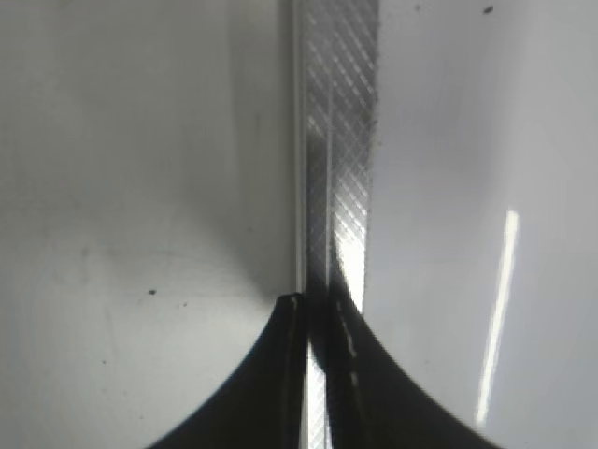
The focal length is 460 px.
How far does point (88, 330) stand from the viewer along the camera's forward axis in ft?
0.390

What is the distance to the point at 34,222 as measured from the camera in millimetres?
105

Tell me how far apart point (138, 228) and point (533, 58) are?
100 mm

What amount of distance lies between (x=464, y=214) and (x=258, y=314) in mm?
61

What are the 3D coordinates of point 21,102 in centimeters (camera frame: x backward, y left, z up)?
(-9.6, 5.7, 2.2)

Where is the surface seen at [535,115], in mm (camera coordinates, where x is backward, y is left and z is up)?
(-112, -57, 23)

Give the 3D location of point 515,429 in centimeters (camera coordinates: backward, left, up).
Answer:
(-15.5, -7.2, -7.4)

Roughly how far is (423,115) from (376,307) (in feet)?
0.174

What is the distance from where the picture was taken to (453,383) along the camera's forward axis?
14.2 centimetres

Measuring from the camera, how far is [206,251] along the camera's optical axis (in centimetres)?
11.5

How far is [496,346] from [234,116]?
10.3 centimetres

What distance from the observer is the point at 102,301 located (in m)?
0.116

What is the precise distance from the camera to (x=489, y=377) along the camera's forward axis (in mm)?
143

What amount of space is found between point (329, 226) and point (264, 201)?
0.017 meters

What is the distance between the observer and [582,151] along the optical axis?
11.8 centimetres

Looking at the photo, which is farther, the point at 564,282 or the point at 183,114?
the point at 564,282

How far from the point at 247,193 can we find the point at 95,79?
4.0 centimetres

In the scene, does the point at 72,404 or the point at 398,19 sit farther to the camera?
the point at 72,404

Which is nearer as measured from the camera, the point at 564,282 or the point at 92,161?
the point at 92,161

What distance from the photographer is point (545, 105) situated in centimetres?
11.1

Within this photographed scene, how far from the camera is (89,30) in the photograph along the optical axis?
92mm
